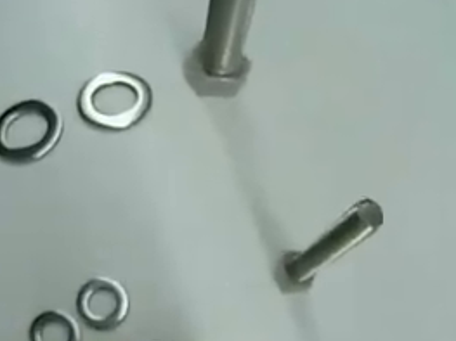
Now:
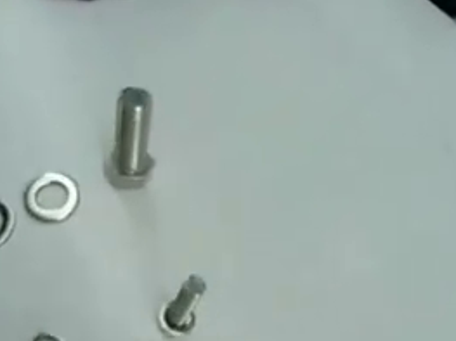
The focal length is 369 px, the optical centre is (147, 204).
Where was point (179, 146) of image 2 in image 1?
[274, 55]
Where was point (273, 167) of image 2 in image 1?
[381, 93]
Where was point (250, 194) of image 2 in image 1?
[360, 119]
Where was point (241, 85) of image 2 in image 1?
[336, 4]
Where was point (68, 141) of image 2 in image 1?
[136, 40]
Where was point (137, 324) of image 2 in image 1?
[227, 272]
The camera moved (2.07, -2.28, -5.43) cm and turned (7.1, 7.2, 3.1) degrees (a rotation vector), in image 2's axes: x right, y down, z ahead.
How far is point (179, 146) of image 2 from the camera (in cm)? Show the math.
Same point in image 1: (274, 55)
Lens distortion: too large to triangulate
Estimated depth: about 26.4 cm
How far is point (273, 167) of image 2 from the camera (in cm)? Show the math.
Same point in image 1: (381, 93)
Lens distortion: too large to triangulate
Estimated depth: about 26.3 cm
